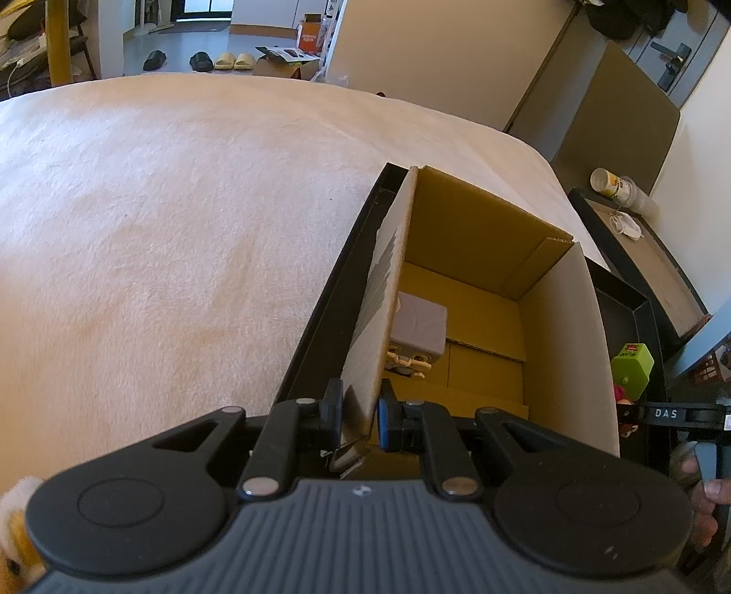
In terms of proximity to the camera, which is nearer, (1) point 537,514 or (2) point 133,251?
(1) point 537,514

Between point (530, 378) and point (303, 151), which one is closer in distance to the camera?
point (530, 378)

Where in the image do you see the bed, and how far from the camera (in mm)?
[183, 229], 264 mm

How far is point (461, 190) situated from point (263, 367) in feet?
0.61

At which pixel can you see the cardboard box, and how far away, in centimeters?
[567,329], 21.9 centimeters

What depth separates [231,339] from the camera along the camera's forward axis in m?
0.22

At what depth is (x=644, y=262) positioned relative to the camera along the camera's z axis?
553 mm

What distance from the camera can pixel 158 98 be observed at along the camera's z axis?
0.38 metres

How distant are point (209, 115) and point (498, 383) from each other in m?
0.47

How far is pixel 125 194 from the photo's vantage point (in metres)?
0.27

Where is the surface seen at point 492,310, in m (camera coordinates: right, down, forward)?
(0.118, 0.003, 0.289)

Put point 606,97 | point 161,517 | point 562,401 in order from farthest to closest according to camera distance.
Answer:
point 606,97, point 562,401, point 161,517

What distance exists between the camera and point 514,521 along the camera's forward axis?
4.6 centimetres

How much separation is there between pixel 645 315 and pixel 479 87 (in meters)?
1.40

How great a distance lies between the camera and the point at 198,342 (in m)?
0.21

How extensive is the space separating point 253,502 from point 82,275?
269mm

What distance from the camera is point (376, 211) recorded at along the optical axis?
33.5cm

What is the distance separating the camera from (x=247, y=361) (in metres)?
0.22

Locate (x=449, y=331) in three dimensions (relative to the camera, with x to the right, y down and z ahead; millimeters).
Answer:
(71, 19, 264)
